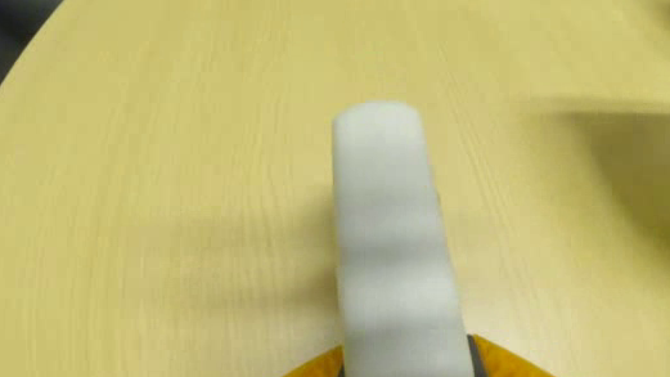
The distance between the lens and the desktop near column 162, row 206 is 25 cm.
Relative to the camera, the surface at column 120, row 34 sits at a depth of 36 cm.
Checking the broom near column 394, row 232 against the surface at column 104, row 234, the farther from the camera turns out to be the surface at column 104, row 234.
The distance separating the broom near column 394, row 232 and the desktop near column 162, row 206 is roughly 18 cm.
Of the surface at column 565, row 4 and the surface at column 557, row 355, nearest the camera position is the surface at column 557, row 355.
From the lens, the surface at column 475, row 85 is about 30 cm away.
